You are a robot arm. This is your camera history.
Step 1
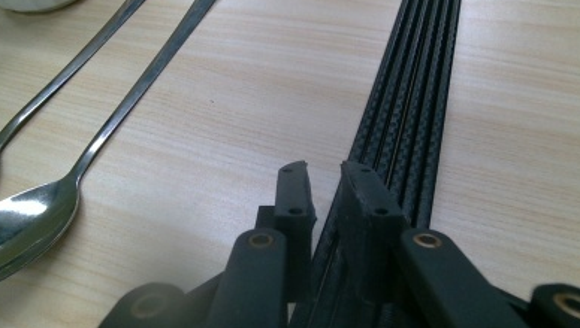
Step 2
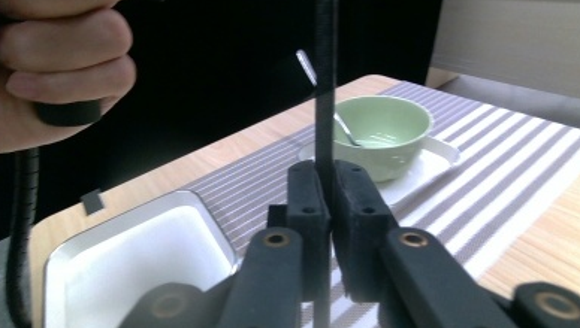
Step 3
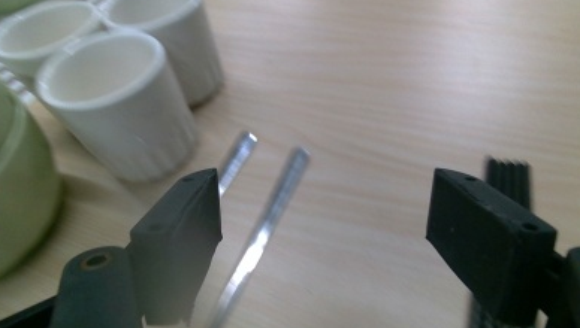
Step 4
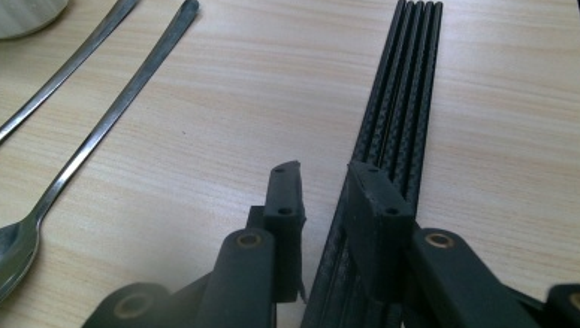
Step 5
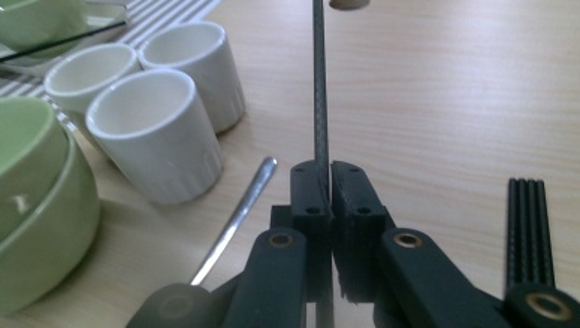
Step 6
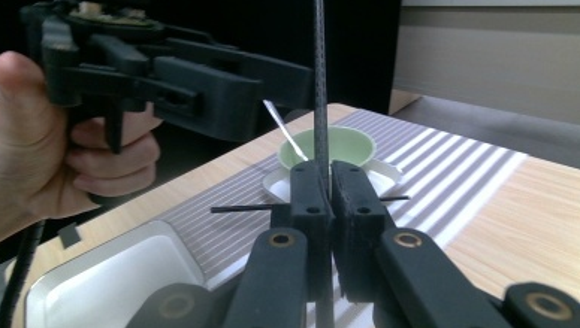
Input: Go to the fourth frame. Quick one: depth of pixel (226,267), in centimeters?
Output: 6.1 cm
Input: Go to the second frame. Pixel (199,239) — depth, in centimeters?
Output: 32.7 cm
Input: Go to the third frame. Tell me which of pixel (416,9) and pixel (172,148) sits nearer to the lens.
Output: Pixel (172,148)
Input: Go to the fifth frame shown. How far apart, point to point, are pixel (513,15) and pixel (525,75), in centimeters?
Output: 10.5 cm
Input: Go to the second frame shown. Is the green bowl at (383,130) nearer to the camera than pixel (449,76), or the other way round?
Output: The green bowl at (383,130)
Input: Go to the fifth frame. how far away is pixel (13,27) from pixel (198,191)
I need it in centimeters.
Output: 30.6 cm
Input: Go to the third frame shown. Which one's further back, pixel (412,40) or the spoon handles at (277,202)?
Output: Pixel (412,40)
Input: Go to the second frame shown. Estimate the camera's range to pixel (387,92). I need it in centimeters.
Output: 56.1 cm
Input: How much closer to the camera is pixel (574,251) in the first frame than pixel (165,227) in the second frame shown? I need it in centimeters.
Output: 23.8 cm
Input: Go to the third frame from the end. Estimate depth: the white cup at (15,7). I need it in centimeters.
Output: 16.5 cm
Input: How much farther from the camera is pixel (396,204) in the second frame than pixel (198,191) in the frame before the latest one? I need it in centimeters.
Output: 11.0 cm
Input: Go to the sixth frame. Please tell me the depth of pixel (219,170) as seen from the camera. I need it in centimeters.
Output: 52.5 cm
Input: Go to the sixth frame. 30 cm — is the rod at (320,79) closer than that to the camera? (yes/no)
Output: Yes
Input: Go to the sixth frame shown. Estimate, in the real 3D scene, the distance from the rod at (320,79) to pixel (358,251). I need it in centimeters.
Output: 9.1 cm
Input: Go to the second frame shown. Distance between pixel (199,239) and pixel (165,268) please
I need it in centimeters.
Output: 4.2 cm
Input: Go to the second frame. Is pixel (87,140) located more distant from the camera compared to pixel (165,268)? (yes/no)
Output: Yes
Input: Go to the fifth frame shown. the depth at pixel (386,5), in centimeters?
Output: 37.5 cm
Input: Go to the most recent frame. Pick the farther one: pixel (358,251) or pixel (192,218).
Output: Pixel (192,218)
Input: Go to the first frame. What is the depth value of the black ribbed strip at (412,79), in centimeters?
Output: 14.7 cm
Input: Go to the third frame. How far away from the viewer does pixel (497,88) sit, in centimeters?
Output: 23.2 cm
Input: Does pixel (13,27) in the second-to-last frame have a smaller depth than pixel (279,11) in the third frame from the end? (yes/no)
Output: No
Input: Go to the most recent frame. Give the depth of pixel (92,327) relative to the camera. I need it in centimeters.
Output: 30.6 cm
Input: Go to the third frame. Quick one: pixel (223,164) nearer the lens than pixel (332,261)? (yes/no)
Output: No
